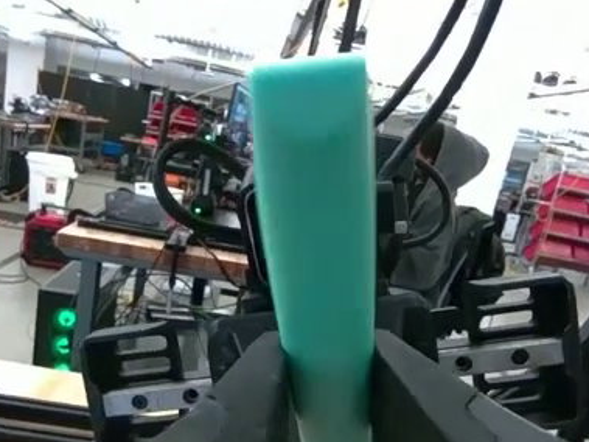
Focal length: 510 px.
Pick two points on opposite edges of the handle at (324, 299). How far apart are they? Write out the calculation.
True span ≈ 1.8 cm
Opposite edges: (273, 302), (374, 297)
Span in pixels = √((374 − 273)² + (302 − 297)²) = 101 px
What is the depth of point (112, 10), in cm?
458.2
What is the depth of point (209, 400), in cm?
7.3
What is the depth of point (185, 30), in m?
4.635
